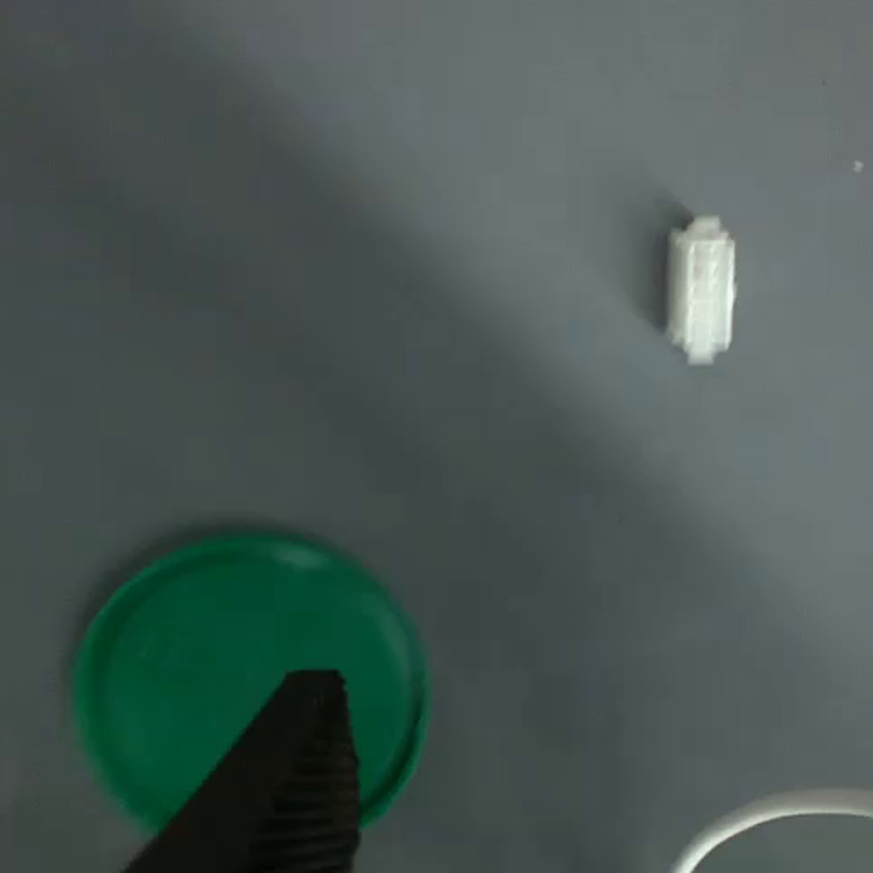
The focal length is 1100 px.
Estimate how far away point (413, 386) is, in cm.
26.0
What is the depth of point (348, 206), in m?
0.250
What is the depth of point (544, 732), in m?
0.284
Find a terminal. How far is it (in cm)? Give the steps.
Position in the image: (702, 291)
Edge pixels: (701, 217), (701, 364)
Apparent span = 364 - 217 = 147 px
Actual span ≈ 3.3 cm
Depth = focal length · actual span / apparent span = 1100 · 3.3 / 147 = 24.7 cm
